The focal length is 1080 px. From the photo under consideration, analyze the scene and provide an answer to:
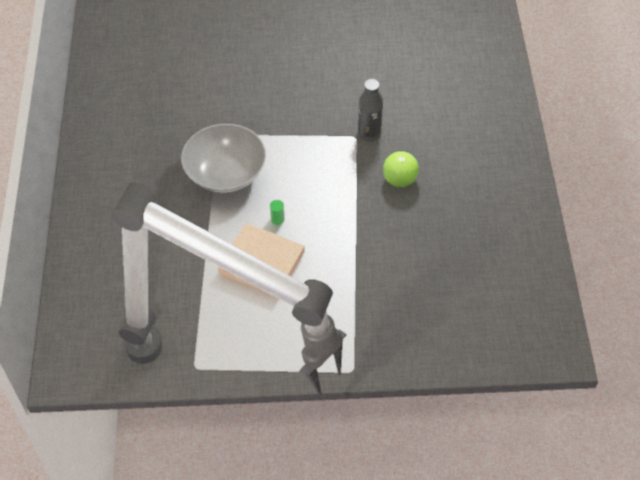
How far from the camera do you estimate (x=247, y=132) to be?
240.8 centimetres

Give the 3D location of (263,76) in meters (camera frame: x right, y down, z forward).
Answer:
(-0.135, -0.389, 2.577)

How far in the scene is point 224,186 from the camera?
238.0 cm

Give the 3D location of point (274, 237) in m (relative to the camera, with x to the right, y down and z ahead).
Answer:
(-0.096, -0.005, 2.277)

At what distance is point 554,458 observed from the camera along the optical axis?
3.01 metres

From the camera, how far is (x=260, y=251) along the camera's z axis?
225.6cm

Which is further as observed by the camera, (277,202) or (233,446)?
(233,446)

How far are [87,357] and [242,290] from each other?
0.34 metres

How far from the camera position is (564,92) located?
380.0 centimetres

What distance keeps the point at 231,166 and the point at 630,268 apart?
1.53m

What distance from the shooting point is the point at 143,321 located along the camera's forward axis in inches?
79.94

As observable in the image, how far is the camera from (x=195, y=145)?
7.887 feet

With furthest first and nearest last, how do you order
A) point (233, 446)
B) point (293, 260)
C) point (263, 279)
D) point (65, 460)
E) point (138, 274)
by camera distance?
point (233, 446) > point (65, 460) > point (293, 260) > point (138, 274) > point (263, 279)

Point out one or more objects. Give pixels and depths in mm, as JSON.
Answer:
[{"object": "bottle", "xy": [370, 112], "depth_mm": 2379}]

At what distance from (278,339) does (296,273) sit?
0.529 ft

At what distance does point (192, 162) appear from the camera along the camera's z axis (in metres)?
2.39

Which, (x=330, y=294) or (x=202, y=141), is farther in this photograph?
(x=202, y=141)

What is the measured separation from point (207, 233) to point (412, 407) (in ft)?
4.97
